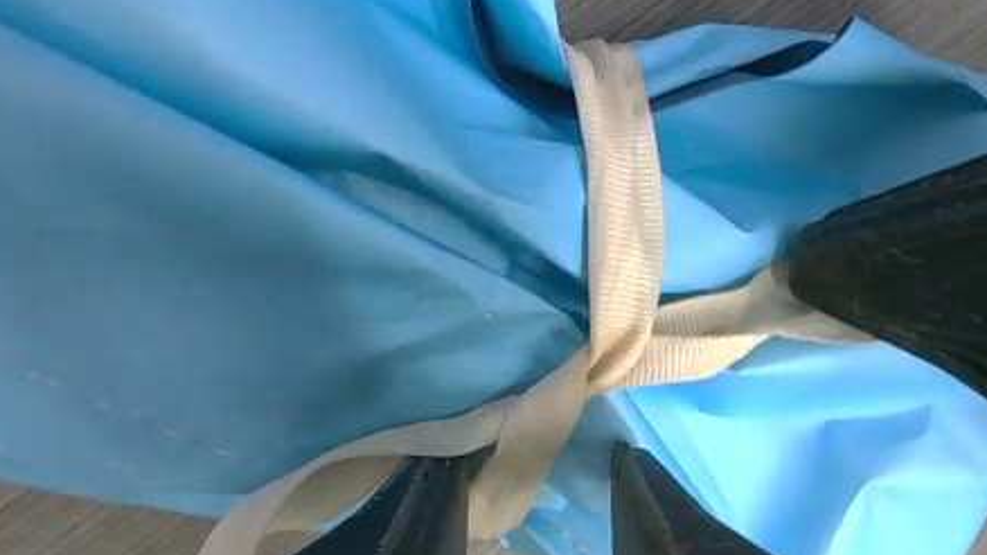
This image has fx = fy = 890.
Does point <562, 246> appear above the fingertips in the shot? Yes.
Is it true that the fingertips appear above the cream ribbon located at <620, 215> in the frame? No.
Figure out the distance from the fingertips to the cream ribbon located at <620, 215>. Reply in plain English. The cream ribbon located at <620, 215> sits 44mm from the gripper's fingertips.
